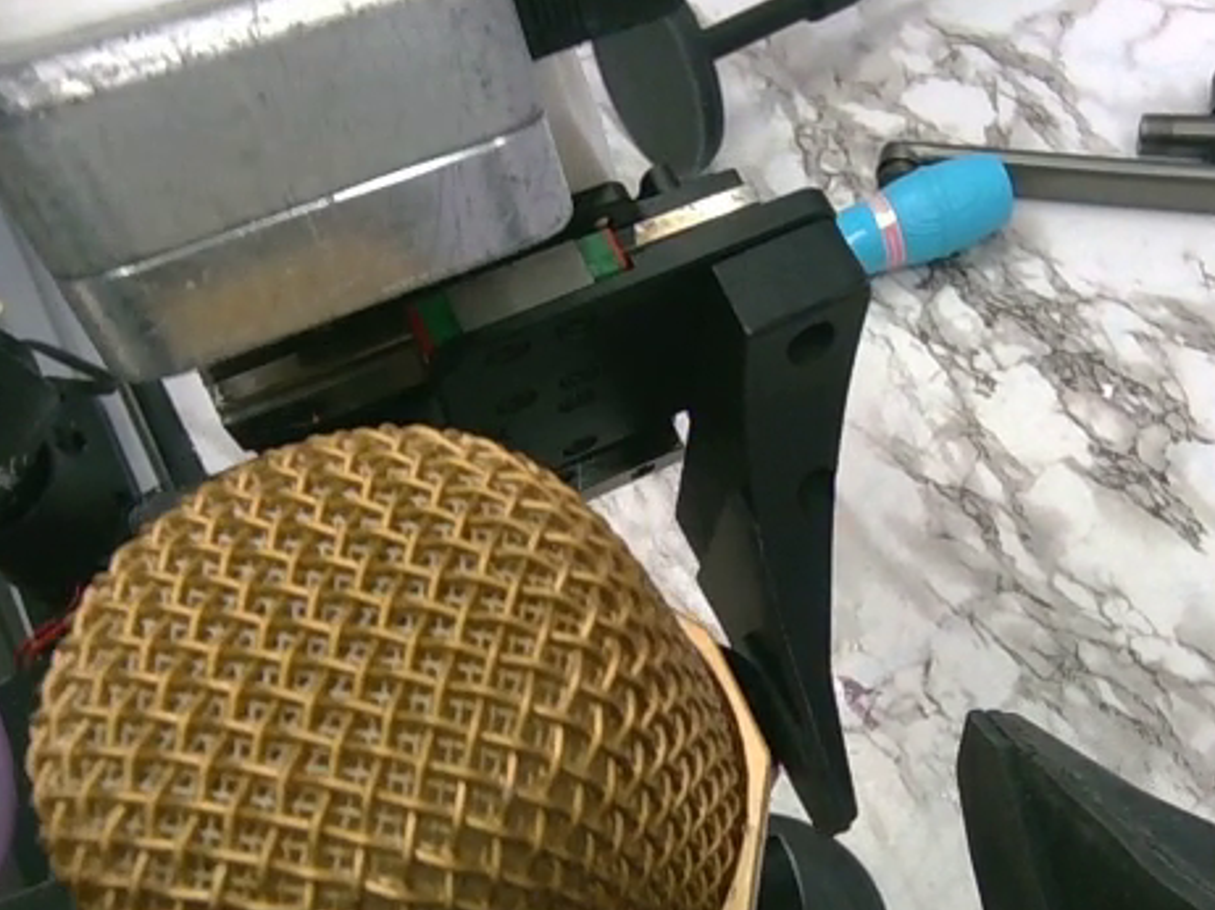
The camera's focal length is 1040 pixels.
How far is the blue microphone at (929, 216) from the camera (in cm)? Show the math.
Actual span ~ 4.3 cm
Opposite edges: (913, 174), (946, 257)
Span in the image = sqrt((946 - 913)**2 + (257 - 174)**2) = 89 px
Distance from the camera = focal length * actual span / span in the image = 1040 * 4.3 / 89 = 50.2 cm
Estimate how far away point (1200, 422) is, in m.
0.488
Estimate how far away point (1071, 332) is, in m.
0.514
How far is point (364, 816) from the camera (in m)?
0.066
